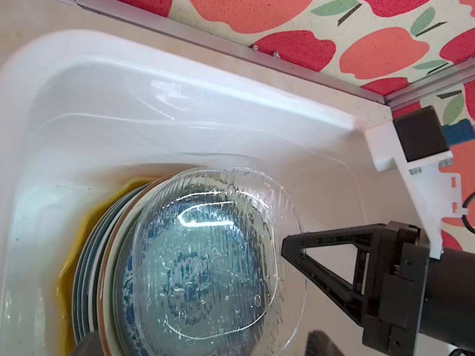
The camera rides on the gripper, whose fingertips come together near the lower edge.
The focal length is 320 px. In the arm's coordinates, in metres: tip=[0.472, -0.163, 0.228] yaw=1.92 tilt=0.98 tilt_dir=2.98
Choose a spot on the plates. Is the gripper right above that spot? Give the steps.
Plates: pixel (90, 277)
Spot straight below the gripper: (62, 310)
Gap right in the image ≈ 0.011 m
Gap up in the image ≈ 0.022 m
Image right, in the arm's axes = (cos(yaw), sin(yaw)) = (cos(1.92), sin(1.92)) = (-0.342, 0.940)
Image up, in the arm's axes = (-sin(yaw), cos(yaw)) = (-0.940, -0.342)
Move = gap right × image right + gap up × image up = 0.011 × (-0.342, 0.940) + 0.022 × (-0.940, -0.342) = (-0.024, 0.003) m
Target = tip + move = (0.472, -0.163) + (-0.024, 0.003) = (0.448, -0.160) m
Distance to move = √((-0.024)² + 0.003²) = 0.024 m
Lined up (within 0.02 m)? 0.024 ≥ 0.02, so no
